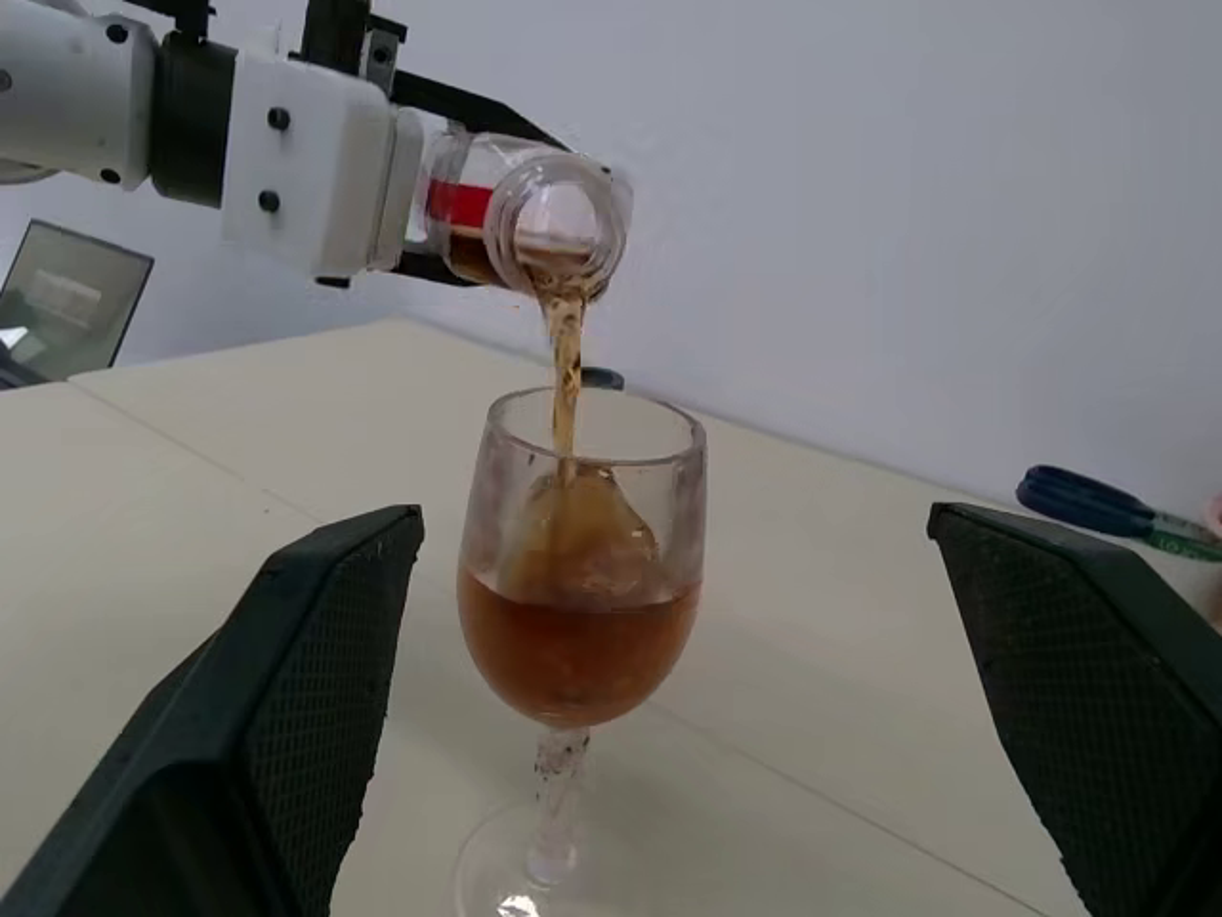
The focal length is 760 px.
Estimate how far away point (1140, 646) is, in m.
0.06
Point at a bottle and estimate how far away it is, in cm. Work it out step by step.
Location: (520, 211)
Edge pixels: (506, 287), (540, 144)
Apparent span = sqrt((540 - 506)^2 + (287 - 144)^2) = 147 px
Real span: about 3.8 cm
Depth = focal length * real span / apparent span = 760 * 3.8 / 147 = 19.6 cm
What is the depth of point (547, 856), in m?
0.26
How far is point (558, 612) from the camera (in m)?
0.18
